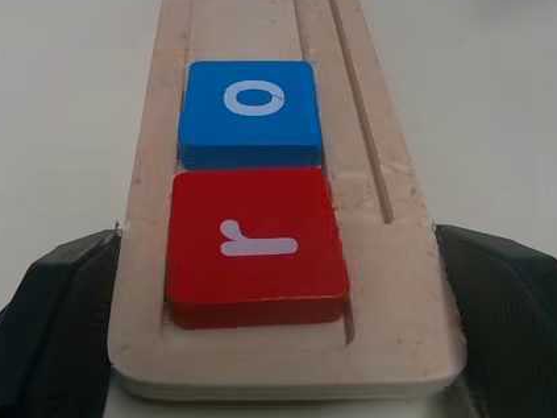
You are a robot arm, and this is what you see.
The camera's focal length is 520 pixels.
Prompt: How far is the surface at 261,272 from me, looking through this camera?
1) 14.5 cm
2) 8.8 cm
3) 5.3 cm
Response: 2) 8.8 cm

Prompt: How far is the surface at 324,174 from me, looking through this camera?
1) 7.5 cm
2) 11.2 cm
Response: 2) 11.2 cm

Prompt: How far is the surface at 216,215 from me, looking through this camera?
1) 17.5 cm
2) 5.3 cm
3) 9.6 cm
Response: 3) 9.6 cm

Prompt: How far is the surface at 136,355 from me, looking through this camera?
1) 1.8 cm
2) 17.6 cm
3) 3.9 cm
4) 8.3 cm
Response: 4) 8.3 cm

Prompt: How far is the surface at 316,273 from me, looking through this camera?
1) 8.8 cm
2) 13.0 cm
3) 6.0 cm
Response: 1) 8.8 cm

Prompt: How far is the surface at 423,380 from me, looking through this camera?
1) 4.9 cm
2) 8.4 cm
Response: 2) 8.4 cm

